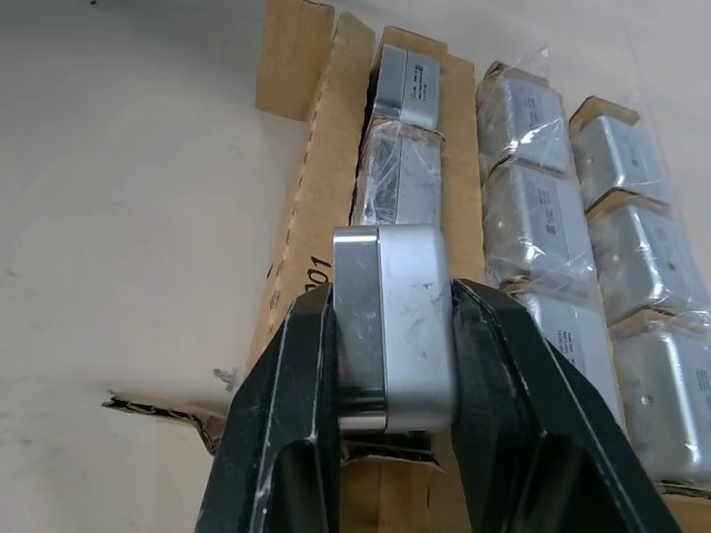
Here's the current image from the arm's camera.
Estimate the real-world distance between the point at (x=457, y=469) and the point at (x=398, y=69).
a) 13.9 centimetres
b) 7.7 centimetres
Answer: a
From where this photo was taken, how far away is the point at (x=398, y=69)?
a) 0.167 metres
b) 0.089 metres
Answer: a
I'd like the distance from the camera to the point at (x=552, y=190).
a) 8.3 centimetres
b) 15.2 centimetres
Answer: b
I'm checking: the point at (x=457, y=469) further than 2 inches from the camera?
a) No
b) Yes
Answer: b
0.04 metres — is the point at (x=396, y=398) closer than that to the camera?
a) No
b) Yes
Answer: a
